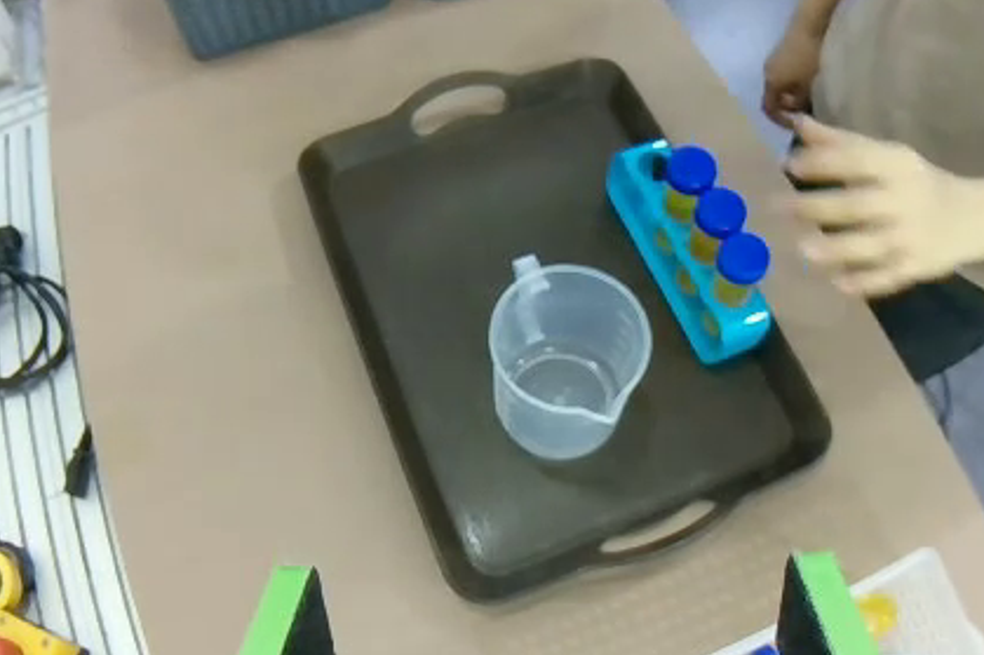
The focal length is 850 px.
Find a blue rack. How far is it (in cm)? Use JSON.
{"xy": [719, 332], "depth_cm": 57.8}
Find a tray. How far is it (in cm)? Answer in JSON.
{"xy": [428, 217], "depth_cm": 66.4}
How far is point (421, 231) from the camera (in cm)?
65.9
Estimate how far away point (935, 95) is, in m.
0.624
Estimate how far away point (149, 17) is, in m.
0.764
